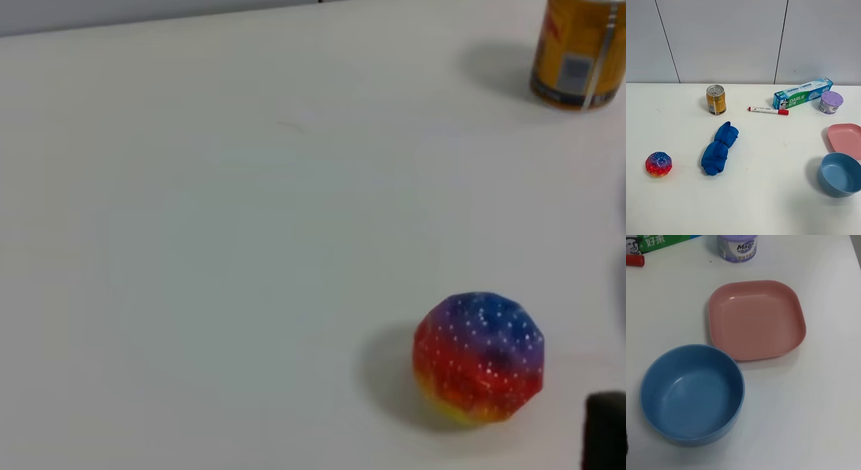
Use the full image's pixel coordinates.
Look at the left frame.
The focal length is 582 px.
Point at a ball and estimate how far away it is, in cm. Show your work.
Position in the image: (479, 356)
Edges: (477, 292), (477, 425)
Apparent size = 425 − 292 = 133 px
Actual size ≈ 7.1 cm
Distance = focal length × actual size ÷ apparent size = 582 × 7.1 ÷ 133 = 31.1 cm
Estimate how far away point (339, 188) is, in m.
0.44
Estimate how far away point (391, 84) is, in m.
0.51
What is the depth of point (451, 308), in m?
0.33
